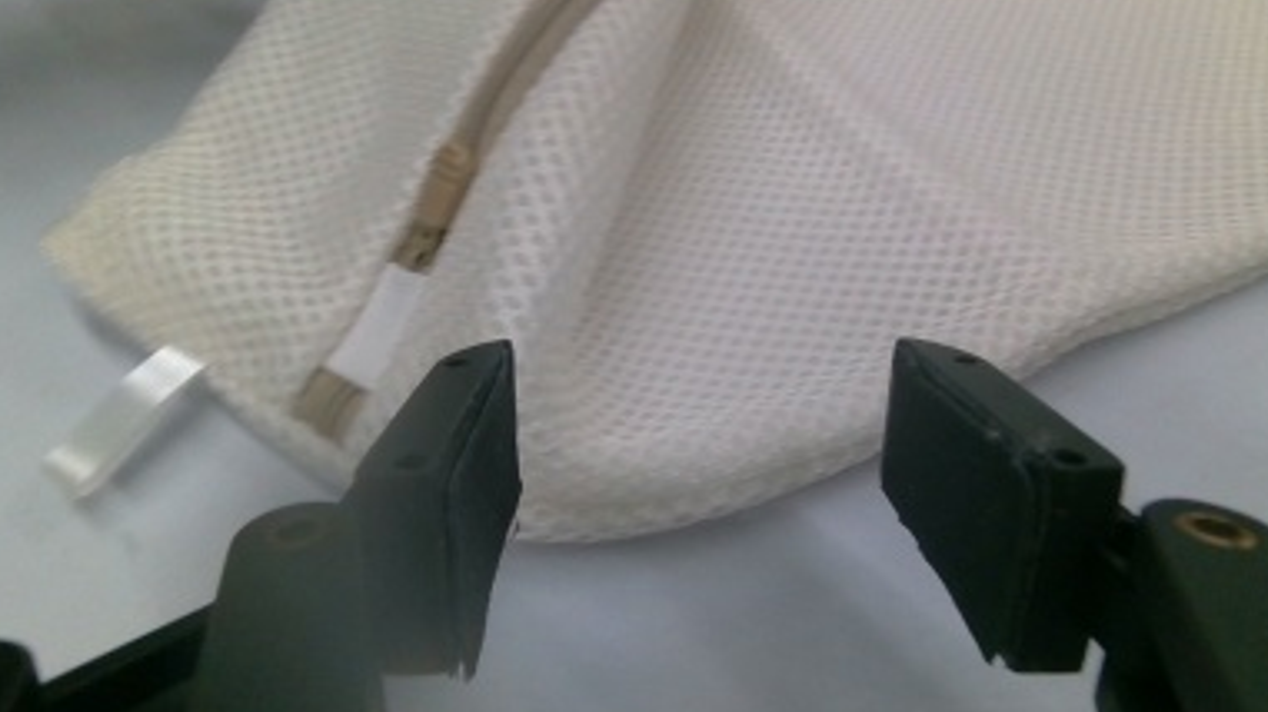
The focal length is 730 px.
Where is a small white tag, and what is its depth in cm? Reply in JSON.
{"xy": [121, 417], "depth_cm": 15.5}
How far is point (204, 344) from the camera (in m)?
0.141
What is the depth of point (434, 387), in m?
0.083
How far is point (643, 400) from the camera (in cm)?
13.2
